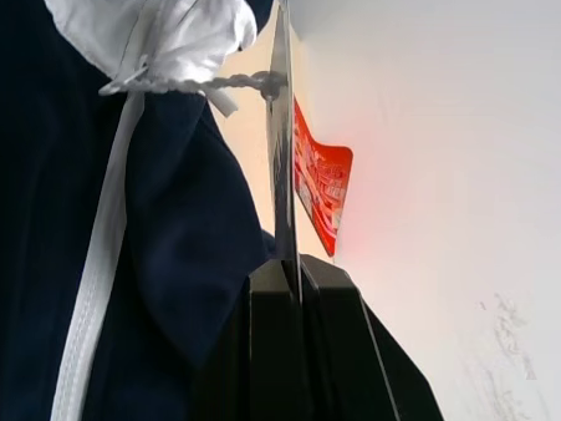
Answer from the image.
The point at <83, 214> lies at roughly 6.7 inches from the camera.
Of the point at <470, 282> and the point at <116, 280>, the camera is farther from the point at <470, 282>.
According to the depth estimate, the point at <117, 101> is 8.2 inches from the camera.
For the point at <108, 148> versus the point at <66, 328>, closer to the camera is the point at <66, 328>.
